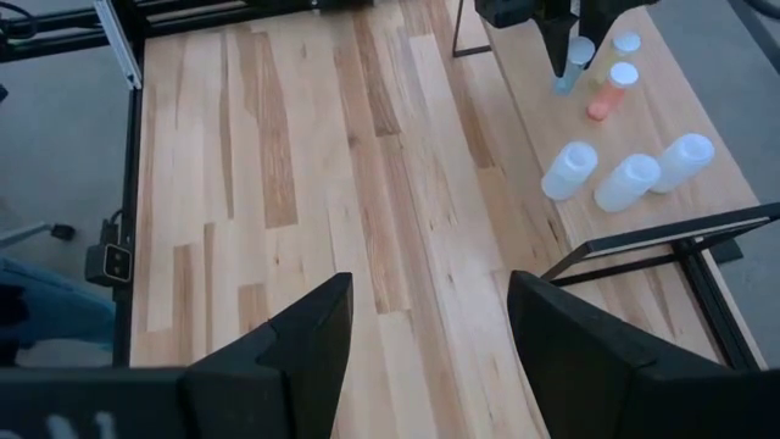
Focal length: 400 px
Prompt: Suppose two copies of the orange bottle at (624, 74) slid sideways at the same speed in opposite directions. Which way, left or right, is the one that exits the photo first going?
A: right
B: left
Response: A

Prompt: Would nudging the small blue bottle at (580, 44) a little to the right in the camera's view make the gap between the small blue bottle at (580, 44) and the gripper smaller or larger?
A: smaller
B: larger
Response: B

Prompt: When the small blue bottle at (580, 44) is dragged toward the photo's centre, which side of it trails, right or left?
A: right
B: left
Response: A

